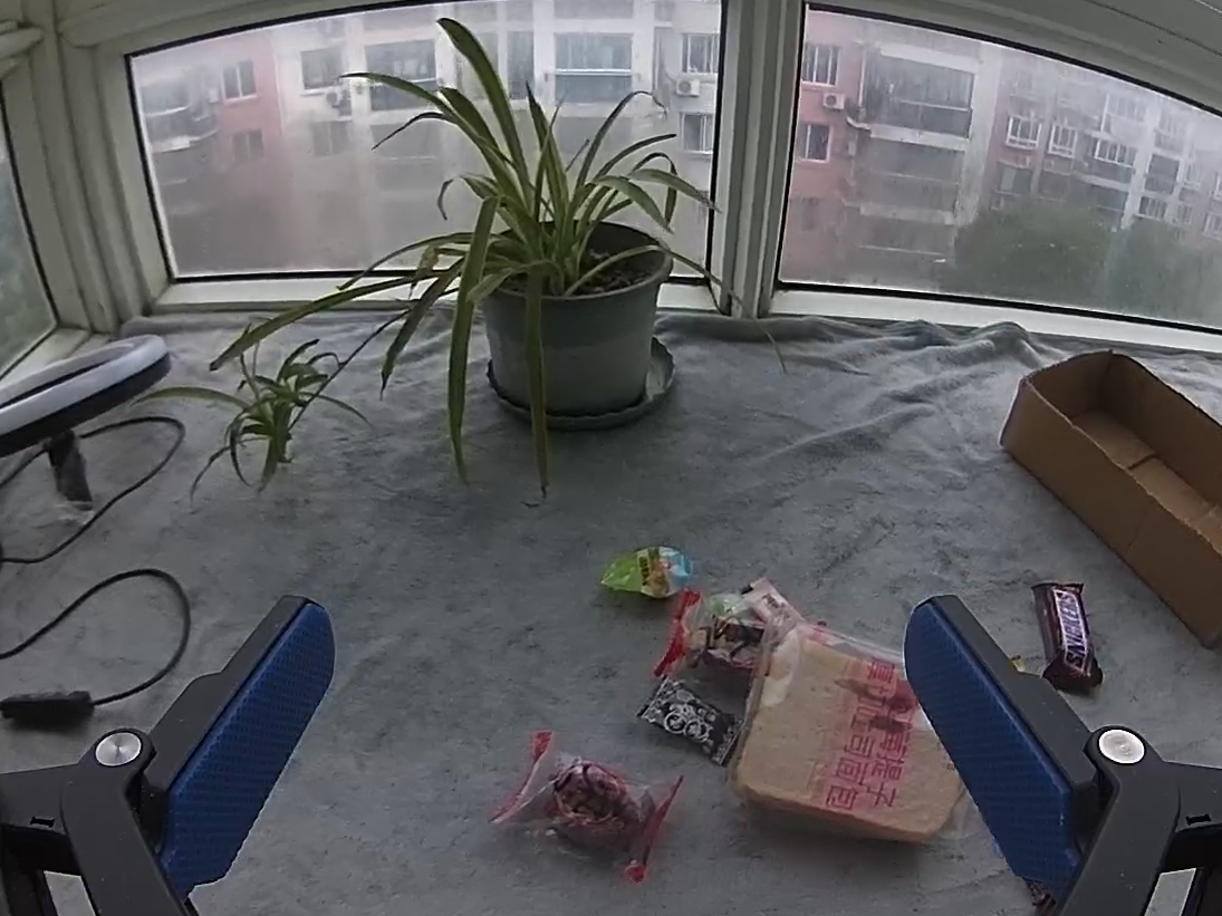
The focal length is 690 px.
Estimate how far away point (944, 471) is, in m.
0.468
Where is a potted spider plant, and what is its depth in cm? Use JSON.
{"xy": [571, 318], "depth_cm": 44.5}
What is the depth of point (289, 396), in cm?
41.7
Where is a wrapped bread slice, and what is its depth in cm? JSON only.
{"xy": [839, 760], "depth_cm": 25.3}
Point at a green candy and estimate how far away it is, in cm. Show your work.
Pixel: (644, 570)
Edge pixels: (603, 573), (690, 573)
Apparent size = 690 - 603 = 87 px
Physical size ≈ 5.0 cm
Distance from the camera = focal length * physical size / apparent size = 690 * 5.0 / 87 = 39.7 cm
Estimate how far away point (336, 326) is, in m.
0.632
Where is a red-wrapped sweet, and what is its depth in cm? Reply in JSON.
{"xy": [584, 801], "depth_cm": 25.1}
